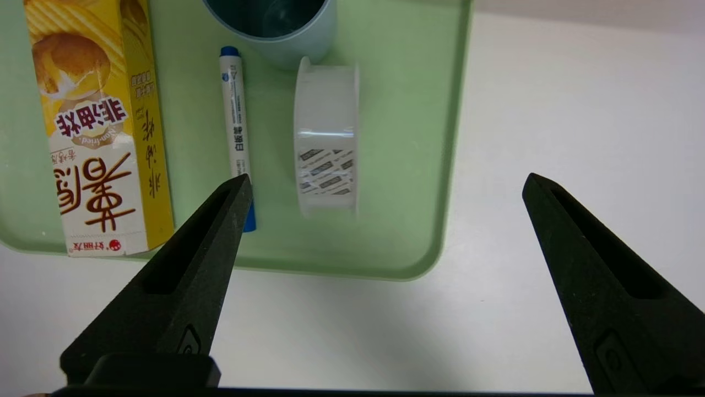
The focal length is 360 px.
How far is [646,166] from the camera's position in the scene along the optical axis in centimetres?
30.6

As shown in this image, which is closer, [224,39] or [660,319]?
[660,319]

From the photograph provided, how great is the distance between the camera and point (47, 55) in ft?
0.733

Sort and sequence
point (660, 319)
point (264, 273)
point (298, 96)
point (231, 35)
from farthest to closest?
point (264, 273) > point (231, 35) > point (298, 96) > point (660, 319)

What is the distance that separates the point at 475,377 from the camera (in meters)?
0.332

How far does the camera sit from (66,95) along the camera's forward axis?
22.7cm

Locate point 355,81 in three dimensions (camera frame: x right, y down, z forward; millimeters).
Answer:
(0, -69, 208)

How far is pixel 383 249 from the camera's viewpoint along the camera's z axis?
31.1 cm

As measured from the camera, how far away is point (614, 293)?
0.239 feet

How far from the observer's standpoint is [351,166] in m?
0.205

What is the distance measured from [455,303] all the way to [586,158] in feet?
0.553

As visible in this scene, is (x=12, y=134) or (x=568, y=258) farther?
(x=12, y=134)

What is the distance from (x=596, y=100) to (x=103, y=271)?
44.7 cm

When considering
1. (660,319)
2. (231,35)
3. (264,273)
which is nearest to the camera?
(660,319)

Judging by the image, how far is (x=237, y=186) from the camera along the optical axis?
0.111 meters

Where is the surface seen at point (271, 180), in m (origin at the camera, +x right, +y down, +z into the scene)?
(-0.070, -0.017, 0.300)

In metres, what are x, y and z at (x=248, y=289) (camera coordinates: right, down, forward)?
(-0.094, 0.079, 0.315)

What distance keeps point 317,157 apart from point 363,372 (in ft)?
0.734

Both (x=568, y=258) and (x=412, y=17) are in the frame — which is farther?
(x=412, y=17)

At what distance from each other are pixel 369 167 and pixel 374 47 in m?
0.097

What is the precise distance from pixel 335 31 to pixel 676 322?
27.1cm

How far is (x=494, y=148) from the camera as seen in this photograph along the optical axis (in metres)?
0.301

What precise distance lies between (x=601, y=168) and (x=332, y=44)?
25.0cm
